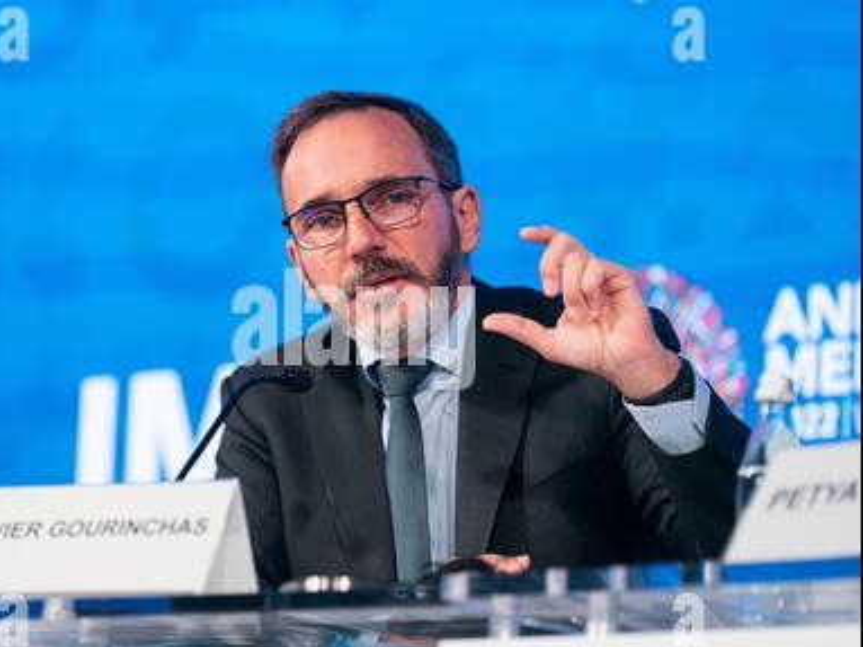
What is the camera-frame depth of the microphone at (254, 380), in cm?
552.0
